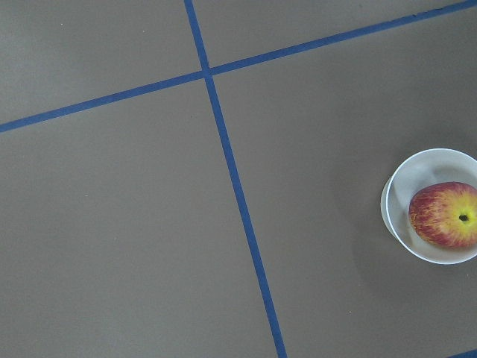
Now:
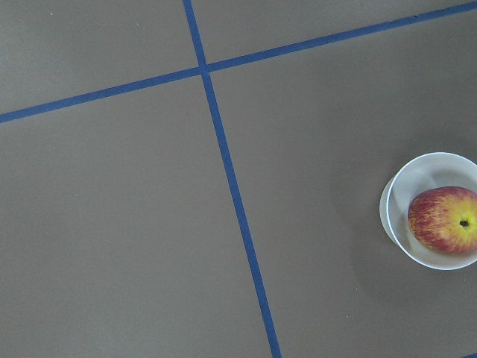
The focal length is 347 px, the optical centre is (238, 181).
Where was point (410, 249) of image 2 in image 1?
[410, 244]
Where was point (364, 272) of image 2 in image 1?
[366, 268]
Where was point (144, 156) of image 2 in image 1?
[150, 158]
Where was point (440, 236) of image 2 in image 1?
[439, 231]
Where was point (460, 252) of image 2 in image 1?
[460, 246]
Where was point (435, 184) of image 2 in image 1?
[436, 180]
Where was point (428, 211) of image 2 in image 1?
[428, 206]
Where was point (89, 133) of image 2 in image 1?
[98, 137]
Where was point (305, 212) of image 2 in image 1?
[308, 210]
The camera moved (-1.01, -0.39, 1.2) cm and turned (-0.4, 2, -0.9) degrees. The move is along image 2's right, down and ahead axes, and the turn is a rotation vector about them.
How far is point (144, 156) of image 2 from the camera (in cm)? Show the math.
In image 1: (150, 158)
Lens distortion: small
Corrected for the turn = (150, 158) rotated by (0.4, -2, 0.9) degrees = (137, 154)
Parallax in x = 137 - 144 = -7 px, too small to triangulate
Depth ~ 39.9 cm
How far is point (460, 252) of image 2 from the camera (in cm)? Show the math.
In image 1: (460, 246)
Lens distortion: small
Corrected for the turn = (460, 246) rotated by (0.4, -2, 0.9) degrees = (442, 245)
Parallax in x = 442 - 460 = -18 px
Pixels from centre = 442 - 238 = 204 px
Depth = (focal length * move right - pixels from centre * move ahead) / parallax = (347 * (-1.01) - 204 * 1.2) / (-18) = (-350.47 - 244.8) / (-18) = -595.27 / (-18) = 33.1 cm
